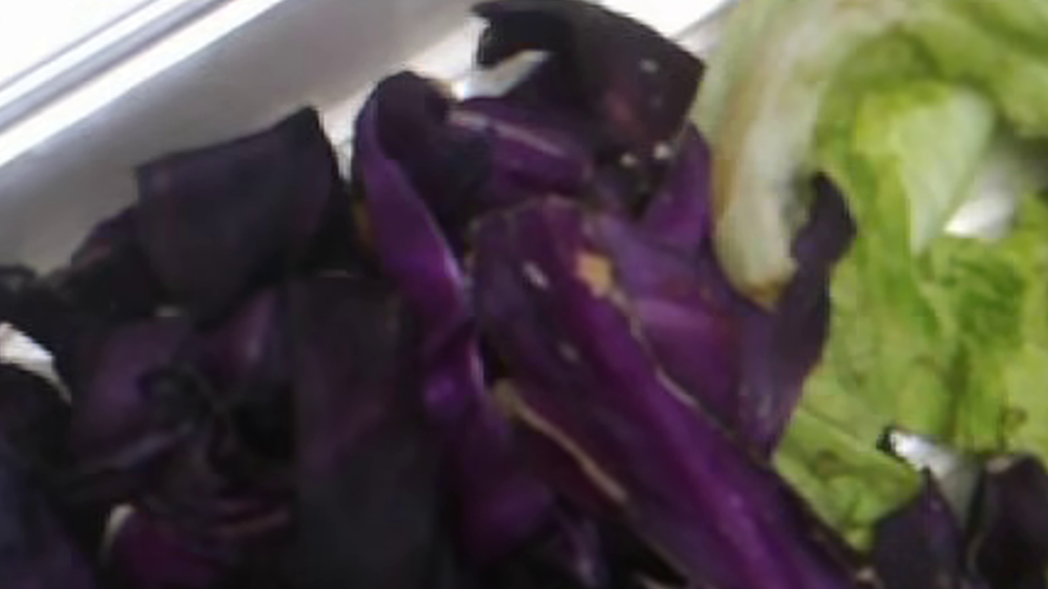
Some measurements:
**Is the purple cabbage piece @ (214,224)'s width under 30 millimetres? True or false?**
True.

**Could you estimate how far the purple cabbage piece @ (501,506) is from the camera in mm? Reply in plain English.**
115 millimetres from the camera.

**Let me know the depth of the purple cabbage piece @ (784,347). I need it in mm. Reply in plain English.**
Estimated at 119 millimetres.

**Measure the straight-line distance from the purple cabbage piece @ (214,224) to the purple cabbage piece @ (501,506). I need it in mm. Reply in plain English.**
Best guess: 39 millimetres.

